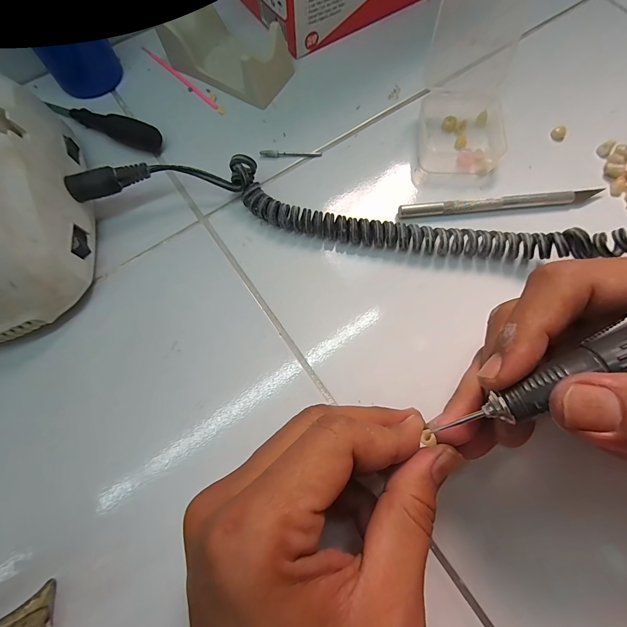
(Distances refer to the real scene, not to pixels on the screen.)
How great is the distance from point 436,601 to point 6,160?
30.0 cm

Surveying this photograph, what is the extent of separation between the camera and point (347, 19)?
264mm

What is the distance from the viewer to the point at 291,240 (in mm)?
221

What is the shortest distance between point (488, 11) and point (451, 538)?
30.1 cm

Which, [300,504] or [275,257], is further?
[275,257]

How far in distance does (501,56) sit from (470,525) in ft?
0.93

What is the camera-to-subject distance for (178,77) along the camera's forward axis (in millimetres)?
263

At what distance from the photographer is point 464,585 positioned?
0.527 feet

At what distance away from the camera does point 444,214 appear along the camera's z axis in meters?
0.22

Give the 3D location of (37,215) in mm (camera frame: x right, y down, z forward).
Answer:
(-142, -50, 171)

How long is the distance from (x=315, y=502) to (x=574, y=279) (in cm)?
12.1

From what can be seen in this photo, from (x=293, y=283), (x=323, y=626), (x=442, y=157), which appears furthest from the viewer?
(x=442, y=157)

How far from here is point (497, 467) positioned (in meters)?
0.18

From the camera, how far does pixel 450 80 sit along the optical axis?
0.764 feet

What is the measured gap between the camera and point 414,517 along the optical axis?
0.13 m

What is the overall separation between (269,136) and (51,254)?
0.533 feet

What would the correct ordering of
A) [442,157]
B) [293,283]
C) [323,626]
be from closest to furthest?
[323,626]
[293,283]
[442,157]

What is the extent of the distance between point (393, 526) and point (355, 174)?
21.6 cm

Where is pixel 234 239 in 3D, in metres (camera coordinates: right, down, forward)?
(-0.053, -0.050, 0.222)

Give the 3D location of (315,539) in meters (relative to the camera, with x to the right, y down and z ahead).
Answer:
(0.001, 0.073, 0.107)

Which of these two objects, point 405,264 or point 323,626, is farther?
point 405,264

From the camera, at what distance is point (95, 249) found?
0.697ft
